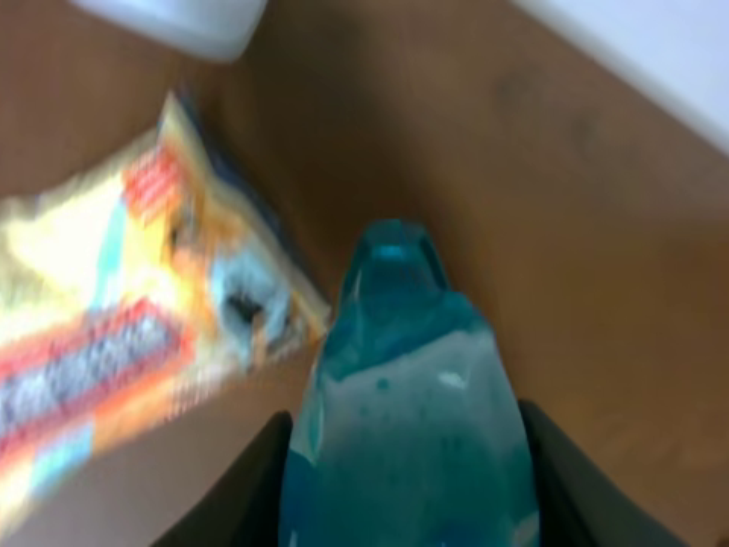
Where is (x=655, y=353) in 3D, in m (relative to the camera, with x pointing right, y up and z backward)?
(0.276, -0.076, -0.448)

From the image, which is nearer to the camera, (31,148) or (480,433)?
(480,433)

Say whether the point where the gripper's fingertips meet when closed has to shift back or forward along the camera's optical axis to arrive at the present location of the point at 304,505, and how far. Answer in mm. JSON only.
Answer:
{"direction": "back", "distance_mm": 27}

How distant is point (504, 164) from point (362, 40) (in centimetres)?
14.0

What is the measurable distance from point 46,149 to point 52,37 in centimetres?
5.5

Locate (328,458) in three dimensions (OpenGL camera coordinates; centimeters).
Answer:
(-0.5, -2.5, -6.8)

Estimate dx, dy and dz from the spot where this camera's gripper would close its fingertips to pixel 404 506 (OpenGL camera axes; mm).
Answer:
(-1, 4, 31)

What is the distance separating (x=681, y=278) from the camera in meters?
0.478

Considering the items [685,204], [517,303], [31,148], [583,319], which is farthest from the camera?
[685,204]

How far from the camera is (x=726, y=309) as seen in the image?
1.691 feet

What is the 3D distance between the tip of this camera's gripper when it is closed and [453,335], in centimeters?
3.1

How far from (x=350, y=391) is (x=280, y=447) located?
0.017 metres

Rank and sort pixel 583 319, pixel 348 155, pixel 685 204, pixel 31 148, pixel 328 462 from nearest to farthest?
pixel 328 462, pixel 31 148, pixel 348 155, pixel 583 319, pixel 685 204

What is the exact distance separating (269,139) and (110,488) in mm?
197

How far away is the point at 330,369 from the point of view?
7.6 cm

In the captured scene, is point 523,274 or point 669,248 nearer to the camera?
point 523,274

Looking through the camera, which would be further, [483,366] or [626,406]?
[626,406]

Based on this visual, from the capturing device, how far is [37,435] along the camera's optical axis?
203 mm

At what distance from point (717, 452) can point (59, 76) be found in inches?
24.92

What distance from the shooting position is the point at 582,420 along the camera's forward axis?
0.394m

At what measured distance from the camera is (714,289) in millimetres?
506

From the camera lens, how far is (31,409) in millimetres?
203

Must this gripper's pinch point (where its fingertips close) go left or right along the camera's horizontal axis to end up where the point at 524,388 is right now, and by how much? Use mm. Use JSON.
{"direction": "right", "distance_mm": 116}

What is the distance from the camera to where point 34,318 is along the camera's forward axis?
20.8 centimetres

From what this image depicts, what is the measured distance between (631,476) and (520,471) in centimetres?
43.8

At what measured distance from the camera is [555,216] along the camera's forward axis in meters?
0.397

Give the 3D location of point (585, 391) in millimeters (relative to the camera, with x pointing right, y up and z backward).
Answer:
(185, -98, -399)
